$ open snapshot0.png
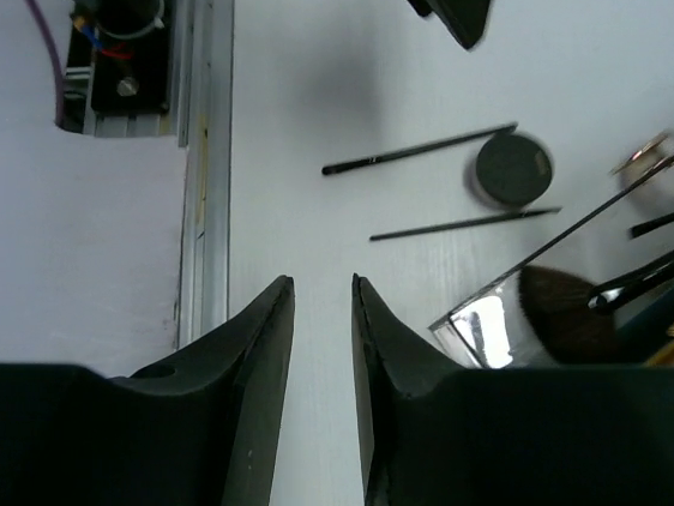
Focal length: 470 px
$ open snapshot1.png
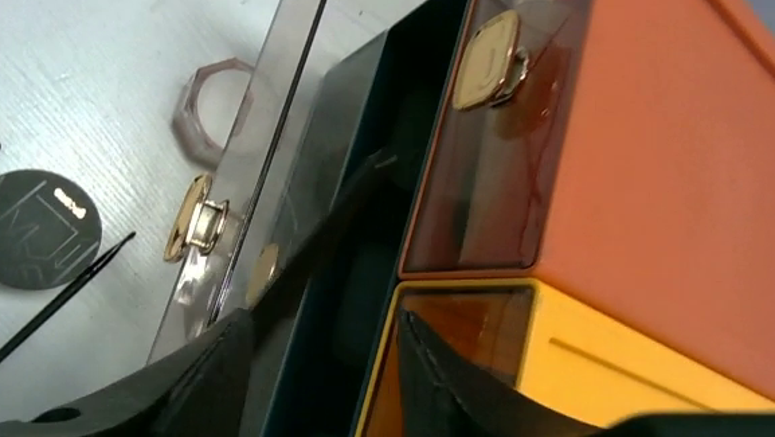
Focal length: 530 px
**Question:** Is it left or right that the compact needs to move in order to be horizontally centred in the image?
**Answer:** right

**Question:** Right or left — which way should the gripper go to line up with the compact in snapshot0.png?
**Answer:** right

